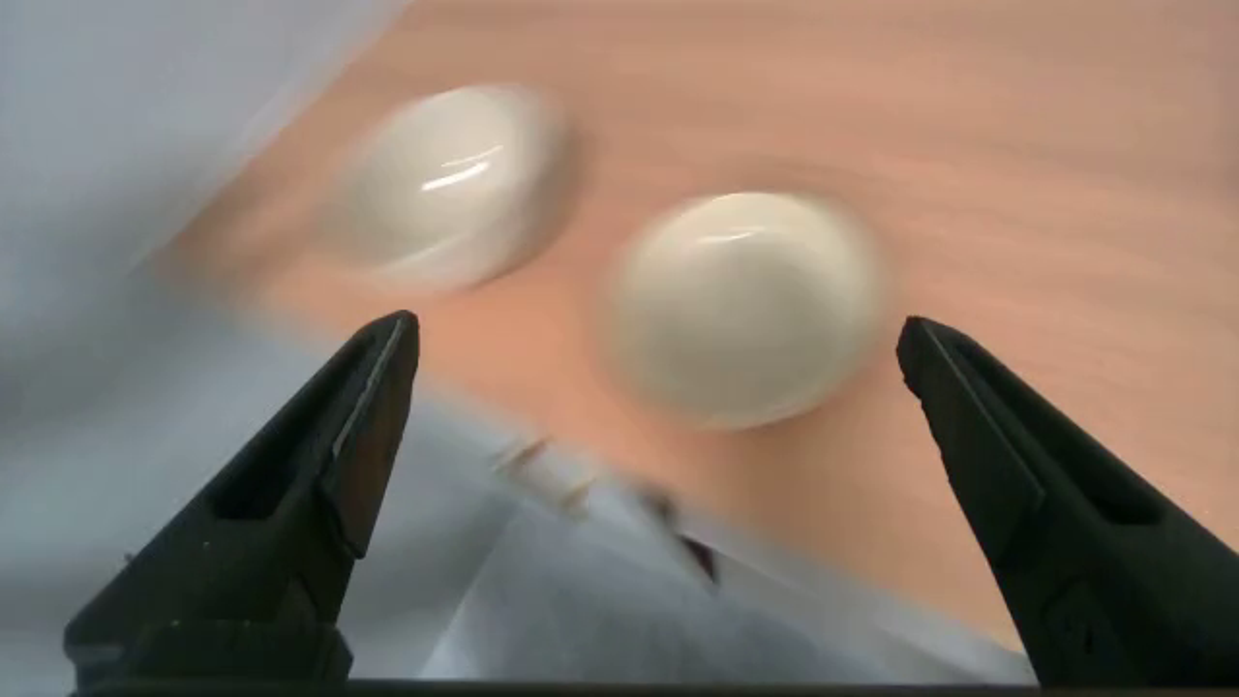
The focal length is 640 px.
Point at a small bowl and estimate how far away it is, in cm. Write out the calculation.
Pixel: (742, 301)
Edge pixels: (606, 309), (877, 309)
Apparent size = 877 - 606 = 271 px
Physical size ≈ 13.5 cm
Depth = focal length * physical size / apparent size = 640 * 13.5 / 271 = 31.9 cm
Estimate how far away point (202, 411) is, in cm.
64.4
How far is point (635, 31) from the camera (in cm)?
48.5
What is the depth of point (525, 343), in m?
0.34
